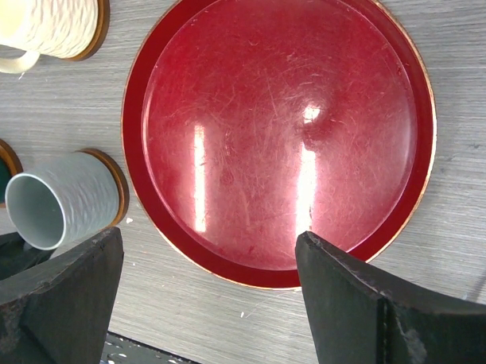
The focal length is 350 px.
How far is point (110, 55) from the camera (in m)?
0.392
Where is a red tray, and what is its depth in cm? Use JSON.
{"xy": [279, 102], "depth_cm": 32.9}
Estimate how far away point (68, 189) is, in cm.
36.3
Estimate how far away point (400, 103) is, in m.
0.289
